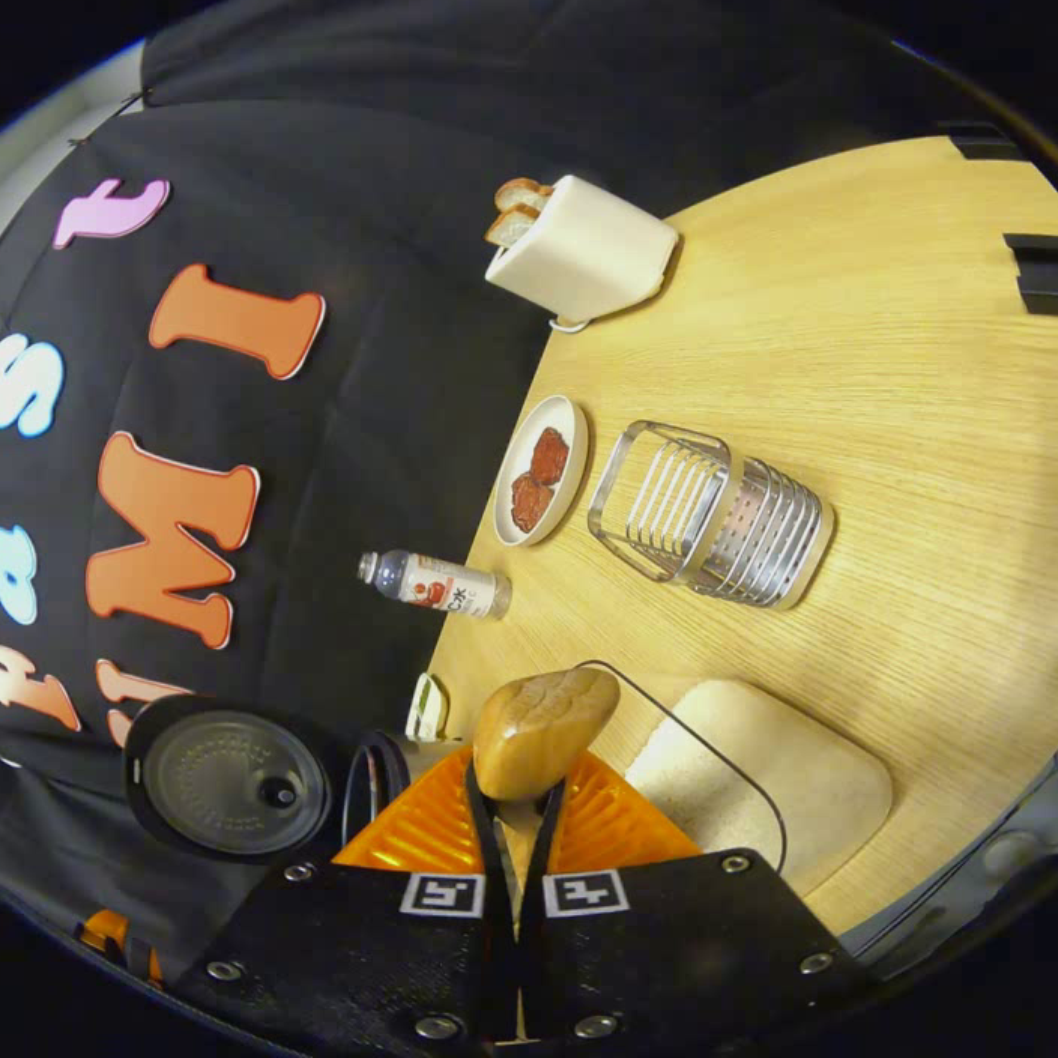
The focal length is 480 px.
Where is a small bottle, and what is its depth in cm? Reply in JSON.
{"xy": [427, 582], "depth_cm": 55.5}
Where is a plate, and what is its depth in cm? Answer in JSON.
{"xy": [555, 414], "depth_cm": 61.3}
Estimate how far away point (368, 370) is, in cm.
71.5
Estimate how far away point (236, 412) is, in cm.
66.4
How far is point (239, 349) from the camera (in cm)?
63.6
